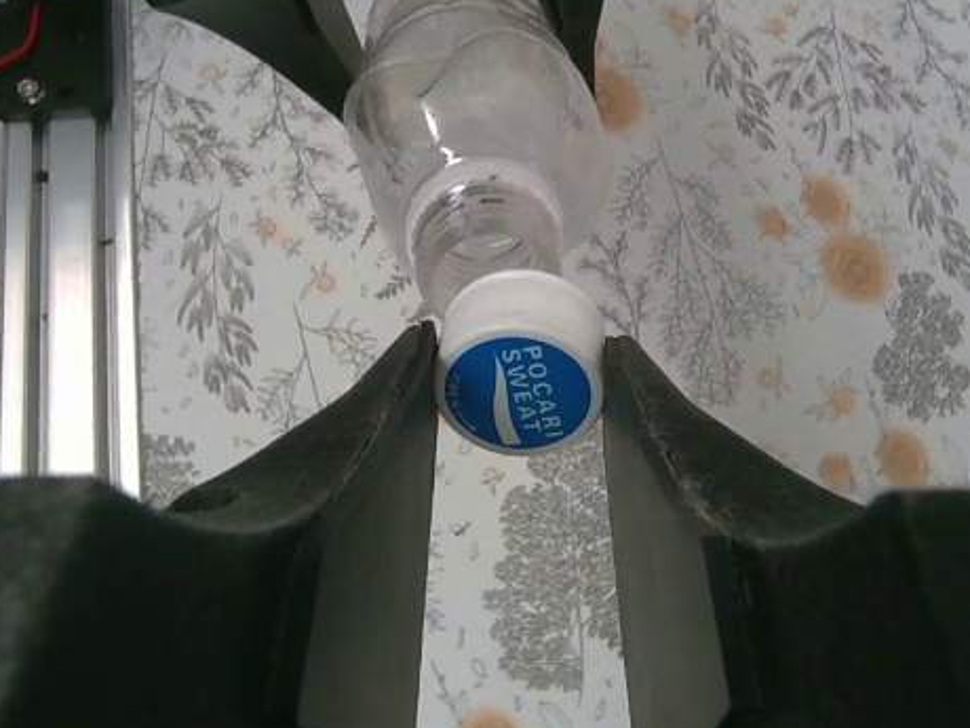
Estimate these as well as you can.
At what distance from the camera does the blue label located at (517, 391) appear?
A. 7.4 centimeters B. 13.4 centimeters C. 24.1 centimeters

B. 13.4 centimeters

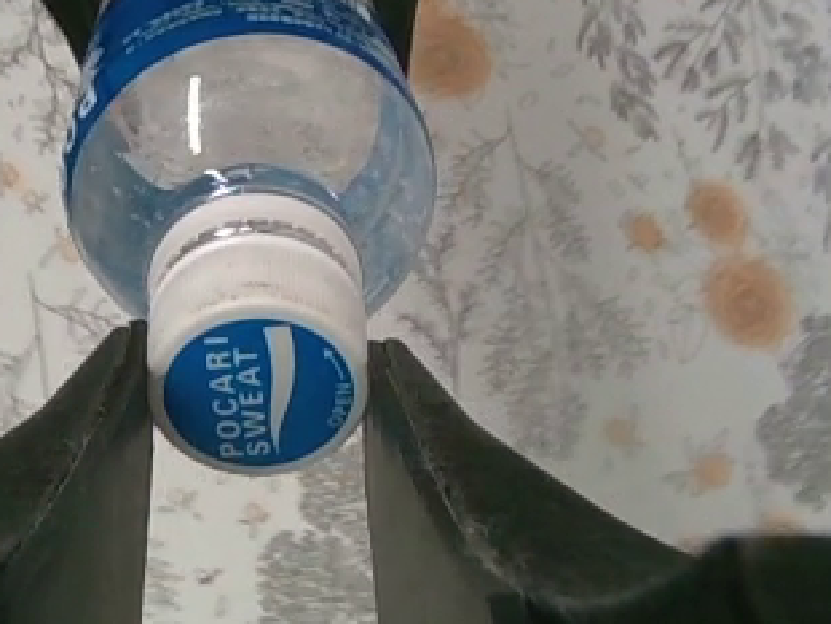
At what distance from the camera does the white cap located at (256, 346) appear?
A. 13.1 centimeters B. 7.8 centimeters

A. 13.1 centimeters

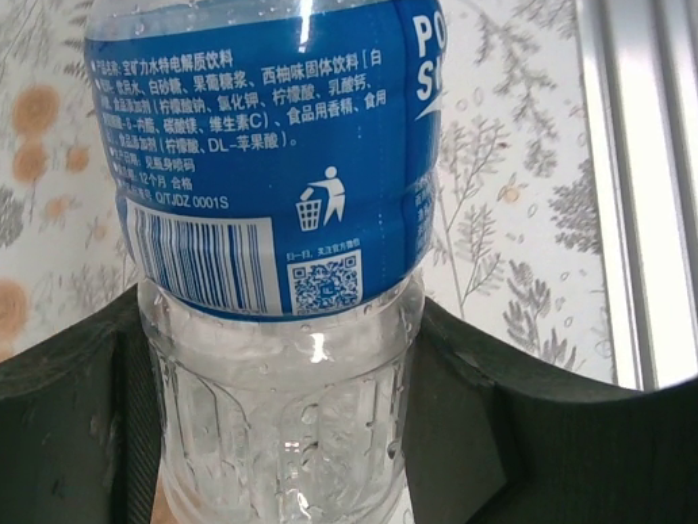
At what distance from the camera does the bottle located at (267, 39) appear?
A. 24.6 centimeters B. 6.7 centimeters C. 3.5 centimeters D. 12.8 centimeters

B. 6.7 centimeters

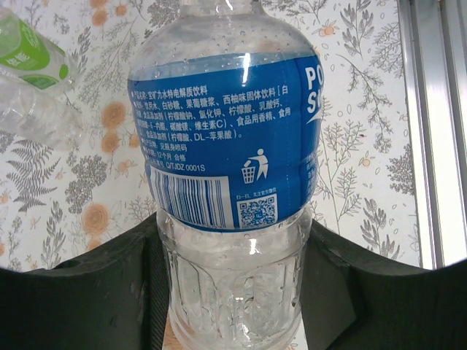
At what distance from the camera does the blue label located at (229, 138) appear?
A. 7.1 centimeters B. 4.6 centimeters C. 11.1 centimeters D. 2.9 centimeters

A. 7.1 centimeters

